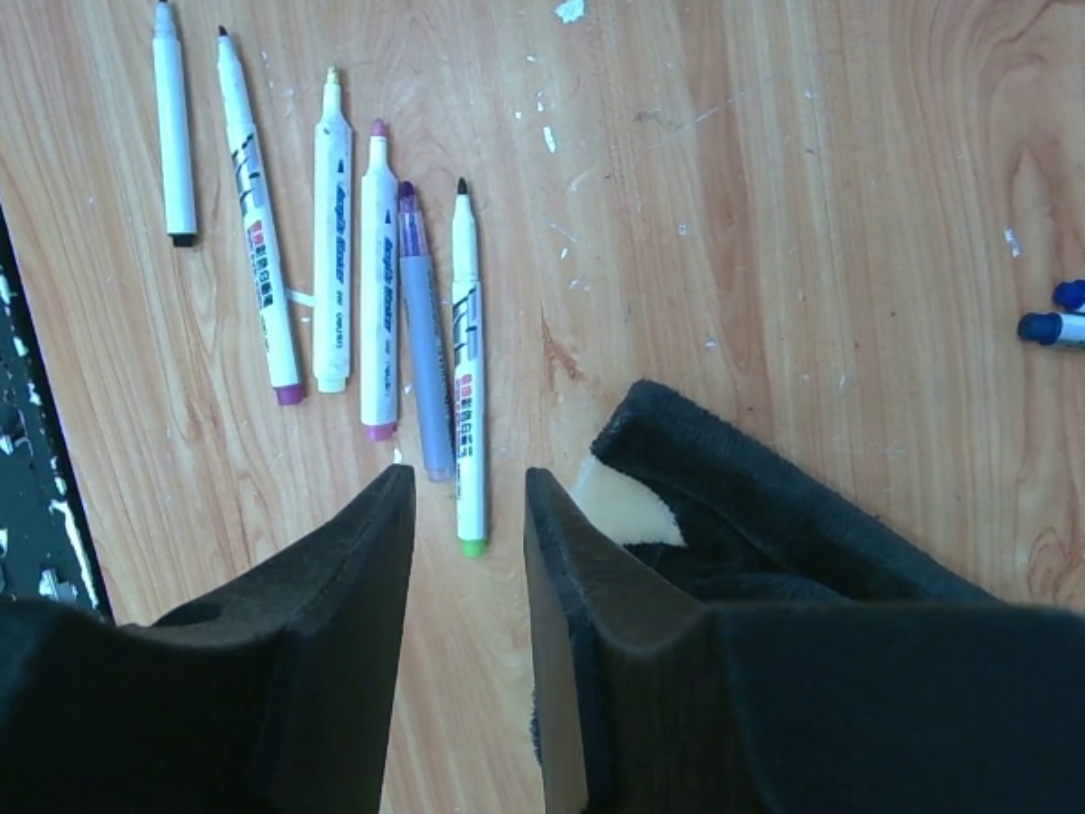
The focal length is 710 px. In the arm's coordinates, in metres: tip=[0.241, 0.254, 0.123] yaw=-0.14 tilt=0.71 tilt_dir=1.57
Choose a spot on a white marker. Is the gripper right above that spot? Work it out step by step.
White marker: pixel (331, 135)
Spot straight below the gripper: (514, 398)
Gap right in the image: about -0.061 m
Gap up in the image: about 0.090 m
Image right, in the arm's axes = (cos(yaw), sin(yaw)) = (cos(-0.14), sin(-0.14)) = (0.990, -0.140)
Image up, in the arm's axes = (-sin(yaw), cos(yaw)) = (0.140, 0.990)
Move = gap right * image right + gap up * image up = -0.061 * (0.990, -0.140) + 0.090 * (0.140, 0.990) = (-0.048, 0.098) m
New position = tip + move = (0.241, 0.254) + (-0.048, 0.098) = (0.193, 0.352) m
Length of the move = sqrt((-0.048)^2 + 0.098^2) = 0.109 m
Lined up (within 0.02 m)? 0.109 >= 0.02, so no
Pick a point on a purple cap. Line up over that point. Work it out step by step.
Purple cap: pixel (291, 397)
Spot straight below the gripper: (514, 398)
Gap right in the image: about -0.081 m
Gap up in the image: about 0.000 m
Image right, in the arm's axes = (cos(yaw), sin(yaw)) = (cos(-0.14), sin(-0.14)) = (0.990, -0.140)
Image up, in the arm's axes = (-sin(yaw), cos(yaw)) = (0.140, 0.990)
Move = gap right * image right + gap up * image up = -0.081 * (0.990, -0.140) + 0.000 * (0.140, 0.990) = (-0.080, 0.011) m
New position = tip + move = (0.241, 0.254) + (-0.080, 0.011) = (0.161, 0.265) m
Length of the move = sqrt((-0.080)^2 + 0.011^2) = 0.081 m
Lined up already (within 0.02 m)? 0.081 >= 0.02, so no
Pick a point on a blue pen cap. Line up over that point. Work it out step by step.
Blue pen cap: pixel (1038, 326)
Spot straight below the gripper: (514, 398)
Gap right in the image: about 0.167 m
Gap up in the image: about 0.029 m
Image right, in the arm's axes = (cos(yaw), sin(yaw)) = (cos(-0.14), sin(-0.14)) = (0.990, -0.140)
Image up, in the arm's axes = (-sin(yaw), cos(yaw)) = (0.140, 0.990)
Move = gap right * image right + gap up * image up = 0.167 * (0.990, -0.140) + 0.029 * (0.140, 0.990) = (0.169, 0.005) m
New position = tip + move = (0.241, 0.254) + (0.169, 0.005) = (0.410, 0.259) m
Length of the move = sqrt(0.169^2 + 0.005^2) = 0.169 m
Lined up already (within 0.02 m)? 0.169 >= 0.02, so no
